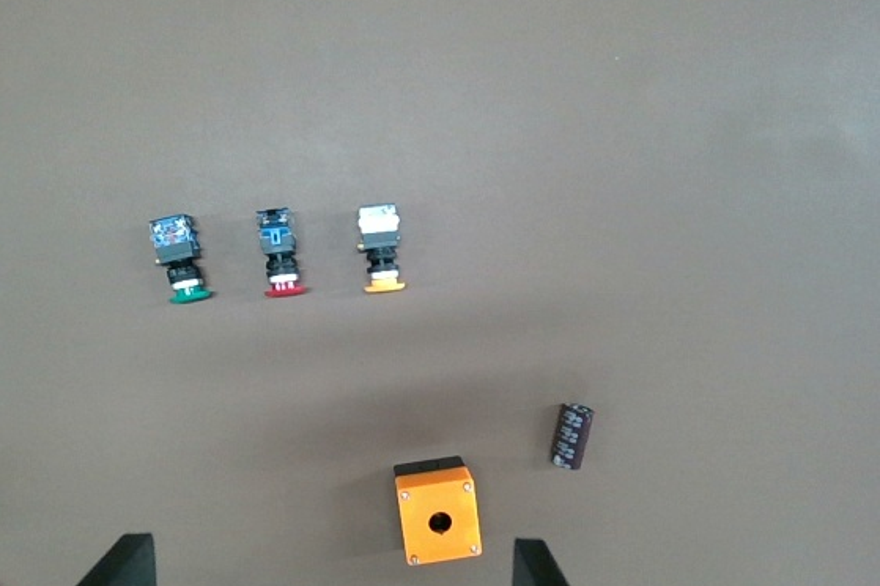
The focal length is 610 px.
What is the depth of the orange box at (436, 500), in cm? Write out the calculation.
Actual span: about 9.4 cm
Edge pixels: (431, 461), (445, 559)
Span in the image = sqrt((445 - 431)^2 + (559 - 461)^2) = 99 px
Depth = focal length * actual span / span in the image = 610 * 9.4 / 99 = 57.9 cm
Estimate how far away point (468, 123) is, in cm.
57.7
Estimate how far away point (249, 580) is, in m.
0.640
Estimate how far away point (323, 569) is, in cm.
64.2
